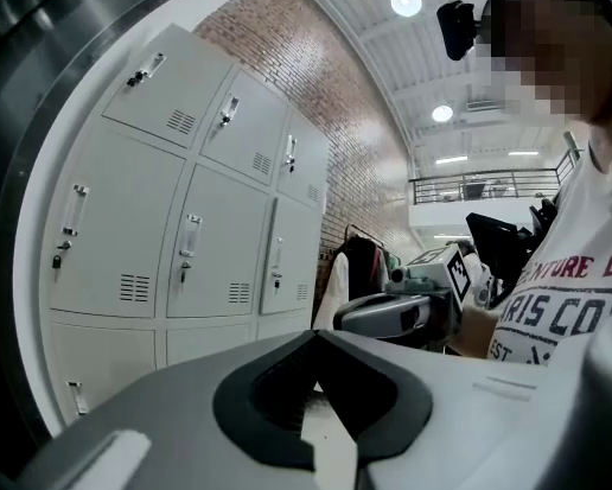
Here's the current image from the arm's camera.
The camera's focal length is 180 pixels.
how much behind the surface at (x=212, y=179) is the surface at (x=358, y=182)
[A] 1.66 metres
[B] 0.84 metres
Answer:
[A] 1.66 metres
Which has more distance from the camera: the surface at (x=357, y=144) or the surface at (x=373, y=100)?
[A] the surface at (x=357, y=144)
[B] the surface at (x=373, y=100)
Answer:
[B] the surface at (x=373, y=100)
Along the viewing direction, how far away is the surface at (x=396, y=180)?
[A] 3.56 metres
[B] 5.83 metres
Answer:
[A] 3.56 metres
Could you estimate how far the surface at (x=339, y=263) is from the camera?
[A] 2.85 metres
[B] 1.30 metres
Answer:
[B] 1.30 metres
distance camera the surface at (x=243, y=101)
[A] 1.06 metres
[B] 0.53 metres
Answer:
[B] 0.53 metres
